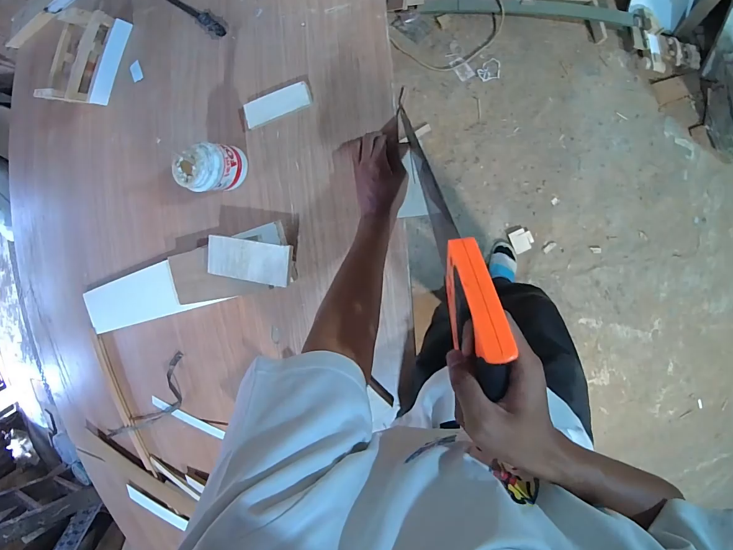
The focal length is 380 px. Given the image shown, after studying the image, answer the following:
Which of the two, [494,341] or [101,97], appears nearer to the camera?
[494,341]

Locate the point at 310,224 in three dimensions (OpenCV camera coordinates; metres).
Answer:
(-0.095, -0.085, 0.638)

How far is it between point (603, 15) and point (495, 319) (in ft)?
4.76

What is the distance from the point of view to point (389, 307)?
0.64 m

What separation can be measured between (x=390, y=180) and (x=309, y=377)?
33.5 centimetres

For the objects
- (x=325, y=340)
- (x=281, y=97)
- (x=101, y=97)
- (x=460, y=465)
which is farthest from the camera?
(x=101, y=97)

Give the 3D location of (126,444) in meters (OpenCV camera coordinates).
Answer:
(-0.682, 0.479, 0.846)

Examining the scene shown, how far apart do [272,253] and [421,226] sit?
82.4 centimetres

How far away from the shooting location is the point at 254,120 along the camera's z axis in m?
0.59

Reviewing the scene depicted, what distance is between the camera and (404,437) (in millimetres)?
345

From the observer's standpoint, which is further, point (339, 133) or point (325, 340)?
point (339, 133)

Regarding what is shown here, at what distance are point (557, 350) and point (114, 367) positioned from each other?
1027 mm

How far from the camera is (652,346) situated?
1.30 meters

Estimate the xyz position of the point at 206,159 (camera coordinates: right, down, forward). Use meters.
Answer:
(-0.239, -0.169, 0.516)

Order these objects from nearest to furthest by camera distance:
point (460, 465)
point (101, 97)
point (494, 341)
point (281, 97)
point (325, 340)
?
point (494, 341), point (460, 465), point (325, 340), point (281, 97), point (101, 97)

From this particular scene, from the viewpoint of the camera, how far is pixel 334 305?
382 mm

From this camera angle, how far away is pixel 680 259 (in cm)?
119.2

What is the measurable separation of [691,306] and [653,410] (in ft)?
1.77

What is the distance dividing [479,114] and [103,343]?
4.540 ft

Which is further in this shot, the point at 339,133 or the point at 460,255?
the point at 339,133

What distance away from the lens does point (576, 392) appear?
55.0cm

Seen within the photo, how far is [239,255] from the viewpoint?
24.01 inches

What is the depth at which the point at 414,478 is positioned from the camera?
261 mm
